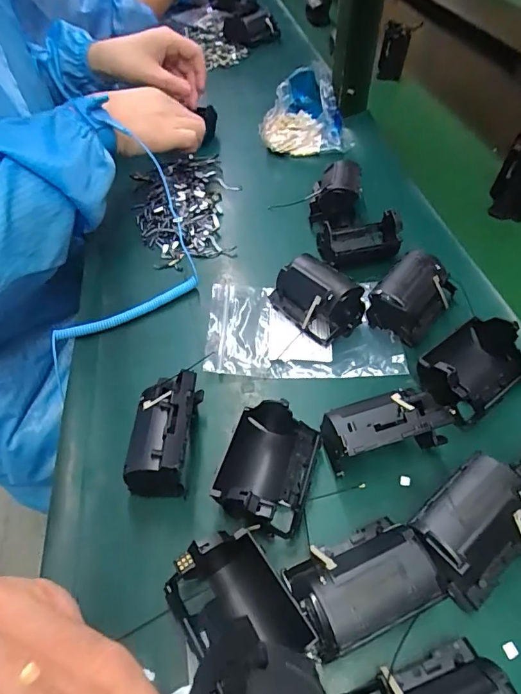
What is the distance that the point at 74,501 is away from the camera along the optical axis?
0.282 m

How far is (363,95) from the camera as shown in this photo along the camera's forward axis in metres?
0.581

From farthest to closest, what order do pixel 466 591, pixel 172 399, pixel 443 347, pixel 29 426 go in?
pixel 29 426, pixel 443 347, pixel 172 399, pixel 466 591

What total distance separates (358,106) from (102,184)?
0.365 m

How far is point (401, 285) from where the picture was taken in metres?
0.346

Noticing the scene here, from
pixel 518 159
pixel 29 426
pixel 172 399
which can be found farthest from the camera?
pixel 29 426

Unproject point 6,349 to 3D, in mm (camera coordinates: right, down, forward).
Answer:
(-282, 2, 496)

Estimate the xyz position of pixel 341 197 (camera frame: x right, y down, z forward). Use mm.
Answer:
(79, -147, 436)

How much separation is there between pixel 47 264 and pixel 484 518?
1.309 ft

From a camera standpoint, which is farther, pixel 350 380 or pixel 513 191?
pixel 513 191

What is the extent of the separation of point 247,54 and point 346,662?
0.928 meters

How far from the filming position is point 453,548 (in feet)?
0.732

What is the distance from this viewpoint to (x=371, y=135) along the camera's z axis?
59.3 centimetres

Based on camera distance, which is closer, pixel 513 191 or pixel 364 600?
pixel 364 600

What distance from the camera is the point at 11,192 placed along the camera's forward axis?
0.373 m

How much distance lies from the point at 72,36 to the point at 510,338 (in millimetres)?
608

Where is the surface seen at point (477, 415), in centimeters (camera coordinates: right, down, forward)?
(15.0, 4.8, 30.7)

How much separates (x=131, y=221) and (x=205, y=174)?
11.4 cm

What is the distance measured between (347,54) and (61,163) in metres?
0.369

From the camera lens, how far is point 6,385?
19.78 inches

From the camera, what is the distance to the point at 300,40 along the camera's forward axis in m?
0.878

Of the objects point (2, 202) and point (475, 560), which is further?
point (2, 202)

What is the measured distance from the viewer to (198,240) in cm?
45.3
